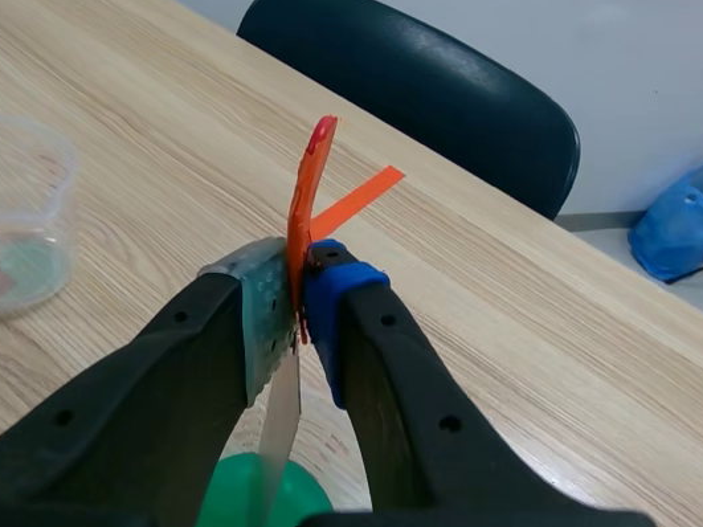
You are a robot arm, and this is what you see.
Q1. Guess how far the point at [195, 371] is from the lens.
a) 6 cm
b) 9 cm
c) 4 cm
A1. b

Q2. If you stretched a string from the point at [682, 77] straight to the point at [70, 85], how long would it be?
a) 648 cm
b) 391 cm
c) 142 cm
d) 236 cm
A2. c

Q3. If you measured from the camera, how much farther would the point at [695, 228] be than the point at [699, 17]?
a) 41 cm
b) 60 cm
c) 89 cm
d) 132 cm
A3. a

